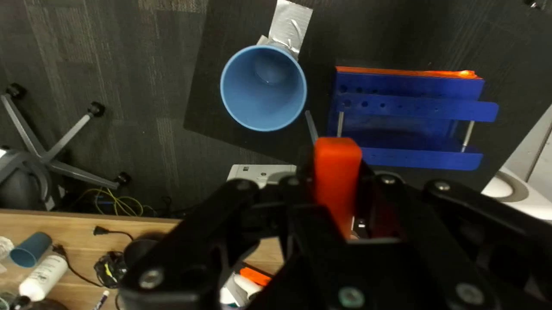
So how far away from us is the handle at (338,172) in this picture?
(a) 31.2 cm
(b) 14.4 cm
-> (b)
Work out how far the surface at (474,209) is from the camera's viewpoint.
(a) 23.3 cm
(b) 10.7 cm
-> (b)
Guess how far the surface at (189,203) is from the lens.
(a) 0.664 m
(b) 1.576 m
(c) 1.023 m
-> (b)
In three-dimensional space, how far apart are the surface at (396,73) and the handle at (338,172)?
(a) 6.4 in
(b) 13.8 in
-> (b)
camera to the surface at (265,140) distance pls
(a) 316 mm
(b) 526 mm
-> (b)
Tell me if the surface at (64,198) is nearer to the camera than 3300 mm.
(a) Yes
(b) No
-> (a)
